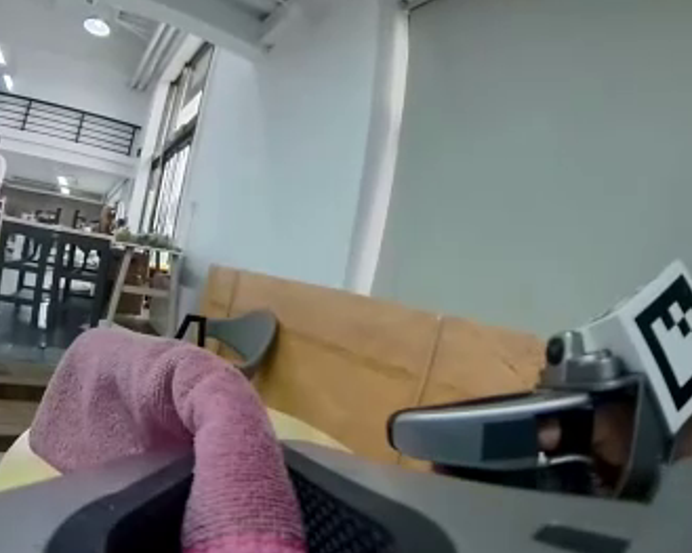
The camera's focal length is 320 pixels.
The distance from the camera to the surface at column 327, row 251 comes out to 1.45 metres.
The range from the camera to the surface at column 76, row 47 is 3.76 metres.
Checking the surface at column 209, row 13 against the surface at column 388, row 30, the farther from the camera turns out to be the surface at column 209, row 13.
